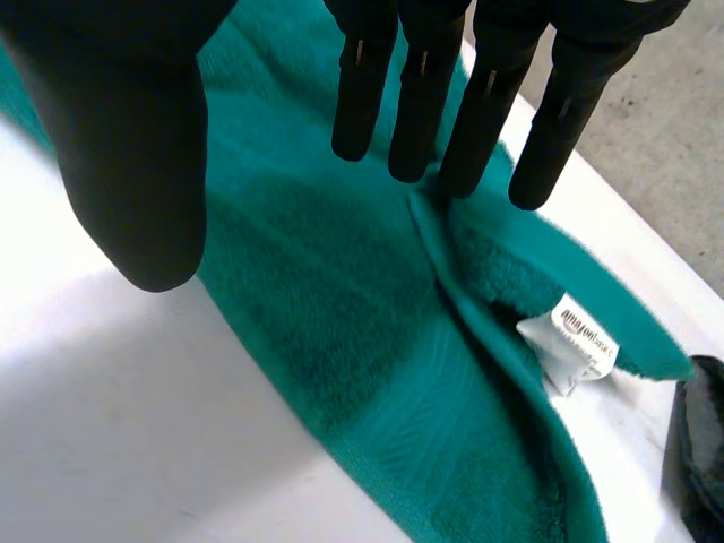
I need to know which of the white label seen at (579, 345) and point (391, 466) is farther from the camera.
The white label seen at (579, 345)
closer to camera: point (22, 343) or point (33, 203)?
Point (22, 343)
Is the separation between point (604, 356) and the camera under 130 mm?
No
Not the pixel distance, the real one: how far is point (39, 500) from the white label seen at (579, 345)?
~191 mm
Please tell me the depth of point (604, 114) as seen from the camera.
~545 mm
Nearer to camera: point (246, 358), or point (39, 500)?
Point (39, 500)
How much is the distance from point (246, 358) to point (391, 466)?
~57 mm
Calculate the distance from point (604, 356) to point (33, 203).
~223 mm
